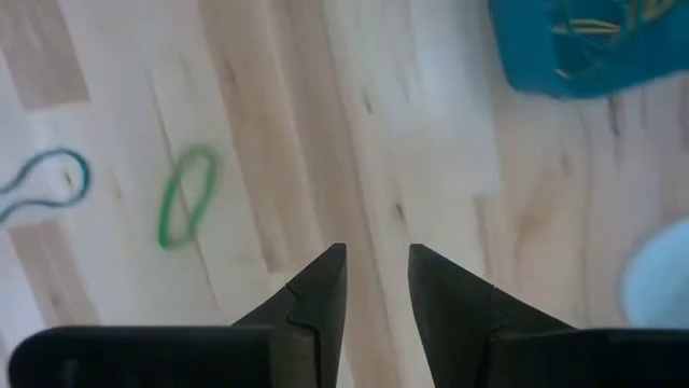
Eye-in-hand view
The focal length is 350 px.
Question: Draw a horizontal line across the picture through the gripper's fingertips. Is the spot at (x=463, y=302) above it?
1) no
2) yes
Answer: 1

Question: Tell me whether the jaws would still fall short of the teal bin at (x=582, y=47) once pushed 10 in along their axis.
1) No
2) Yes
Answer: 1

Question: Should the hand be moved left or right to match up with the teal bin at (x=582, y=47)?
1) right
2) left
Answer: 1

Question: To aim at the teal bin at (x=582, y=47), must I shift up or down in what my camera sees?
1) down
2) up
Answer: 2

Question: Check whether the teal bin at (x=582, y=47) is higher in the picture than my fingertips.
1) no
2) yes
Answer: 2

